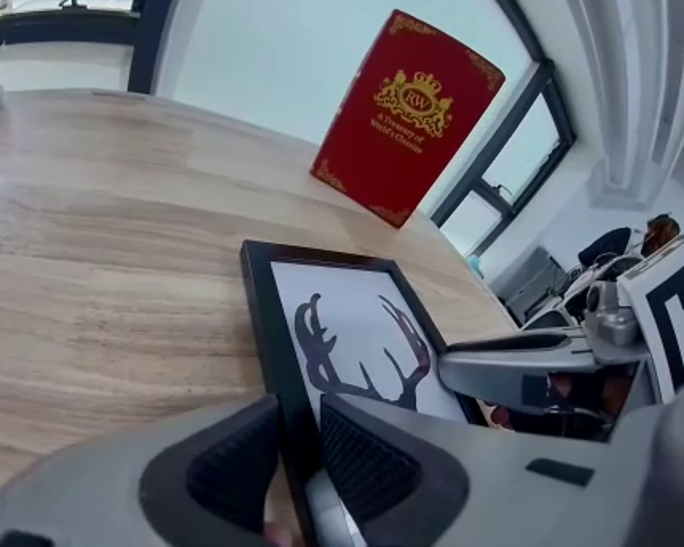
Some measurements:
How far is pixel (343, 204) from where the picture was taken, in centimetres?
Approximately 34 cm.
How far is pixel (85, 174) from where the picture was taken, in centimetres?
Approximately 13 cm.
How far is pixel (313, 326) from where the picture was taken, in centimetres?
Approximately 14 cm.
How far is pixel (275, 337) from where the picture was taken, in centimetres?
Approximately 12 cm.
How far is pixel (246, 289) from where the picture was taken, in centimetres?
Approximately 14 cm.
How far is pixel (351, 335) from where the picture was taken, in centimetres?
Approximately 15 cm.
